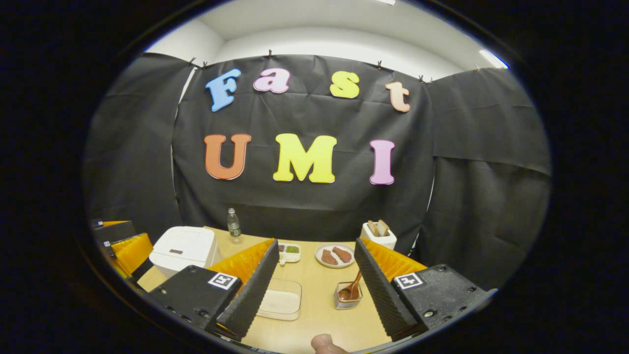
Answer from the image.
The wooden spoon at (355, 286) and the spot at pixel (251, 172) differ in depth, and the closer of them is the wooden spoon at (355, 286).
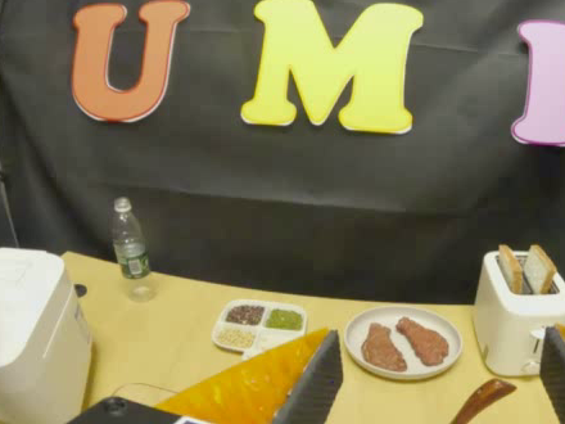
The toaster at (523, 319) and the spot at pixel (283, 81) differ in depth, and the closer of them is the toaster at (523, 319).
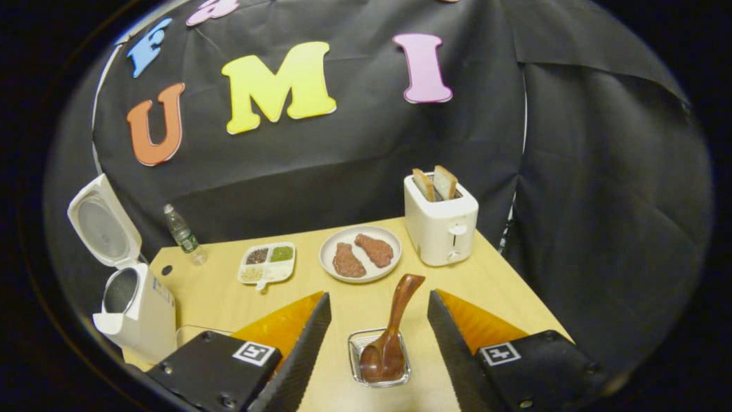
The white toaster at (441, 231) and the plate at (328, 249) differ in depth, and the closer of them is the white toaster.
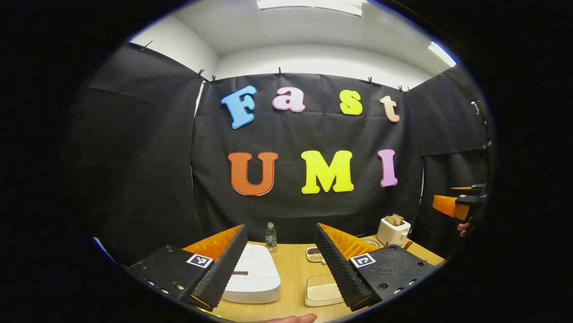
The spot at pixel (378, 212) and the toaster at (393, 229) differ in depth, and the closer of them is the toaster at (393, 229).
